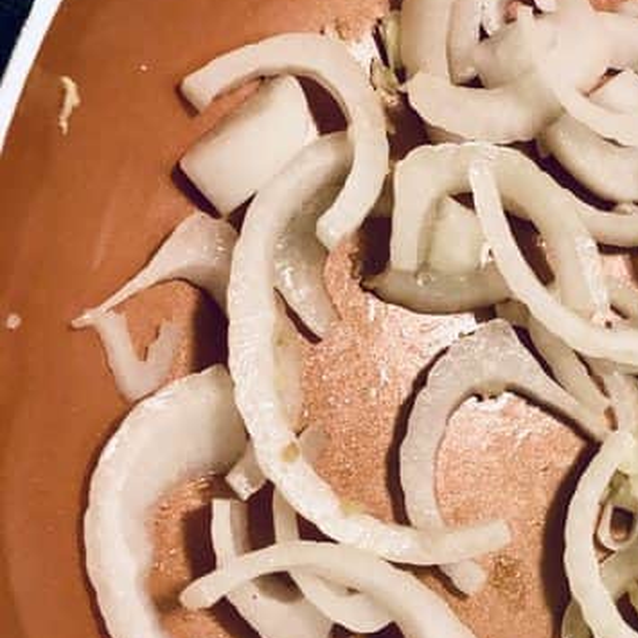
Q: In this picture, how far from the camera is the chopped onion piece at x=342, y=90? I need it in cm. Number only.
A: 40.8
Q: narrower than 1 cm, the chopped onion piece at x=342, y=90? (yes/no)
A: No
